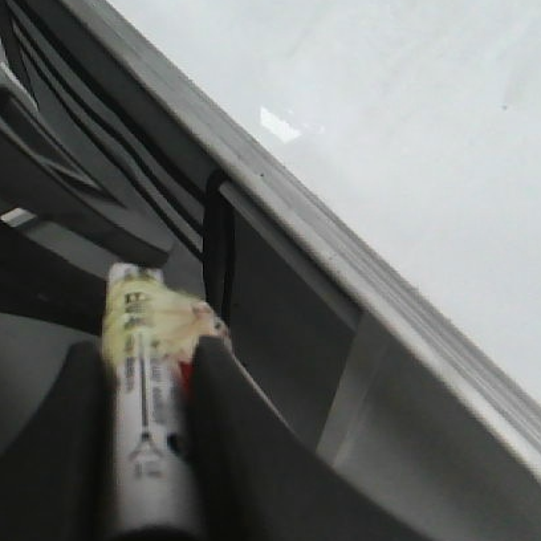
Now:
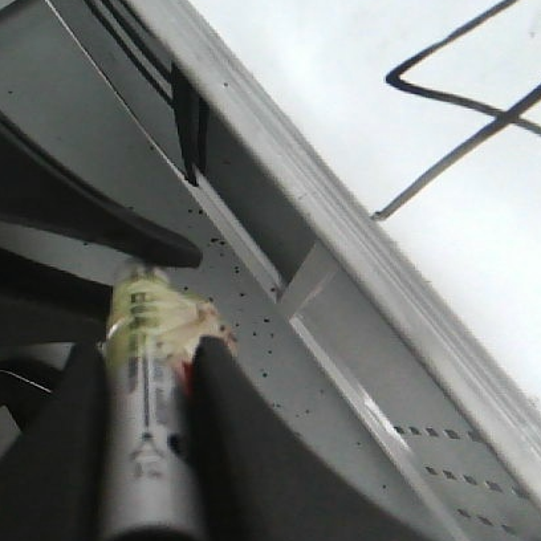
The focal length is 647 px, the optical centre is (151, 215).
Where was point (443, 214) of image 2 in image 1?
[454, 257]
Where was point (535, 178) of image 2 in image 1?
[525, 216]
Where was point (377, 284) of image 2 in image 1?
[403, 327]
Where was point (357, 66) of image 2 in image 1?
[370, 148]
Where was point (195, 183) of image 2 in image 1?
hidden
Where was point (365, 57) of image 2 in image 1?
[376, 140]
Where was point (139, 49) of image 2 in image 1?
[174, 209]
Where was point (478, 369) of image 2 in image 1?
[504, 395]
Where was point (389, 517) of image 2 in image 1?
on the gripper
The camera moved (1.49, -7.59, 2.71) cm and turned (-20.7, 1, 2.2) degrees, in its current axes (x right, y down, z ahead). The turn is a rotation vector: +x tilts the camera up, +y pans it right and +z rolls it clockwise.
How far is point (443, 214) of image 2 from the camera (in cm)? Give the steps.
Match in image 1: (454, 257)
Lens distortion: small
Corrected for the turn = (454, 257) rotated by (20.7, -1, -2.2) degrees = (451, 6)
Shift in y = 6 − 214 = -208 px
Pixels from centre = 6 − 215 = -209 px
Depth = (focal length × move down − pixels from centre × move ahead) ÷ shift = (647 × (-7.59) − (-209) × 2.71) ÷ (-208) = (-4910.73 − (-566.39)) ÷ (-208) = -4344.34 ÷ (-208) = 20.9 cm
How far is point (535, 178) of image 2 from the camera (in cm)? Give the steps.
Match in image 1: (525, 216)
Lens distortion: small
Corrected for the turn = (525, 216) rotated by (20.7, -1, -2.2) degrees = (531, -43)
Shift in y = -43 − 178 = -221 px
Pixels from centre = -43 − 215 = -258 px
Depth = (focal length × move down − pixels from centre × move ahead) ÷ shift = (647 × (-7.59) − (-258) × 2.71) ÷ (-221) = (-4910.73 − (-699.18)) ÷ (-221) = -4211.55 ÷ (-221) = 19.1 cm
